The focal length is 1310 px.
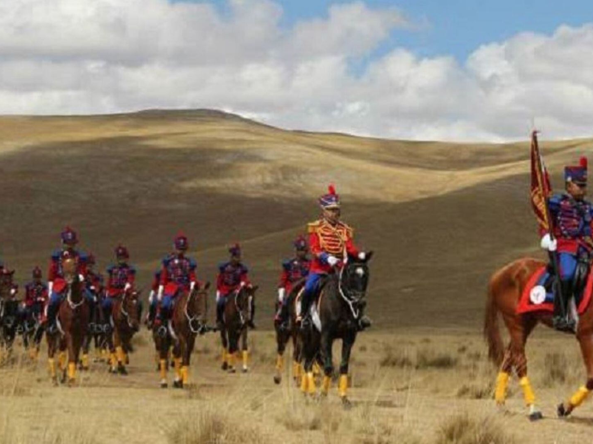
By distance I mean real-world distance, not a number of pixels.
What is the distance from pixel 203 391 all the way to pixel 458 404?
17.0ft

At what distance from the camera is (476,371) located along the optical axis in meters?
27.4

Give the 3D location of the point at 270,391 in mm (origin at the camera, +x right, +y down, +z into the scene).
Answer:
(-410, 2665, 20623)

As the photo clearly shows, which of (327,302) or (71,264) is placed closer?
(327,302)

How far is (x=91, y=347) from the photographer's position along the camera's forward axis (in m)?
41.7

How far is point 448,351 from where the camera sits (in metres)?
34.9

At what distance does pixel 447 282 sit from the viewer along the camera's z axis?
65.4 meters

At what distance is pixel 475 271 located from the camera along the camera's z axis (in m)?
68.3

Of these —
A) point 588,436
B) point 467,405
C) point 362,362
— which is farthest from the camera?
point 362,362

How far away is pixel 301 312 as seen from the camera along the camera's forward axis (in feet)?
62.0

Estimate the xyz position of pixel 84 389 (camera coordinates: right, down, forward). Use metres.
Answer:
(-3.46, 2.74, 21.43)

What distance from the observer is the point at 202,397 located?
62.6ft

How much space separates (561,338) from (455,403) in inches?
1166

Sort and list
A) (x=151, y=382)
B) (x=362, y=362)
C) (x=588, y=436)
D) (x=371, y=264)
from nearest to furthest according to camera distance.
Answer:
(x=588, y=436) < (x=151, y=382) < (x=362, y=362) < (x=371, y=264)

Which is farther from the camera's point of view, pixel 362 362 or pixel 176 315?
pixel 362 362

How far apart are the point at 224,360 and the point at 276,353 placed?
6.02m

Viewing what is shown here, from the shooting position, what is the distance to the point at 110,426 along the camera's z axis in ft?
46.3

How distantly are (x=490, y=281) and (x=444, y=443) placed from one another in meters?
5.40

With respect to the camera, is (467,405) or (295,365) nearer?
(467,405)

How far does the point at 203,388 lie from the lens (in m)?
22.7

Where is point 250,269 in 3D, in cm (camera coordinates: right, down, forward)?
(-259, 266, 7342)

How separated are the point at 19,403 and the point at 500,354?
6269 millimetres

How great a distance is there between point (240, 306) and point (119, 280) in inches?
128
